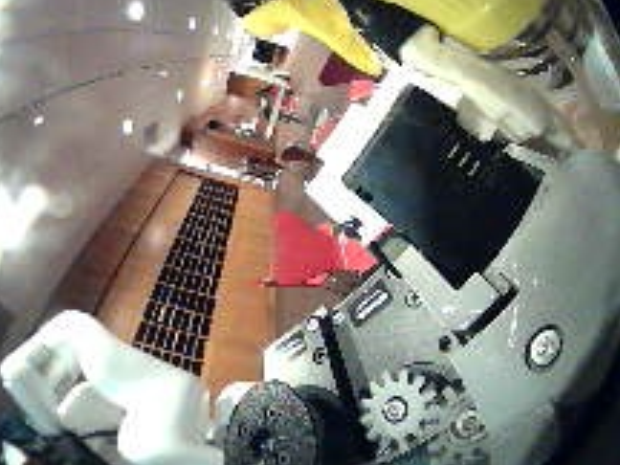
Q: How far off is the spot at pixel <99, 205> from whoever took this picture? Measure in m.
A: 2.2
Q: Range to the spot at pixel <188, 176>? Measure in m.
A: 3.9
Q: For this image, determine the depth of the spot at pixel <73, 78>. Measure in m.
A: 0.9
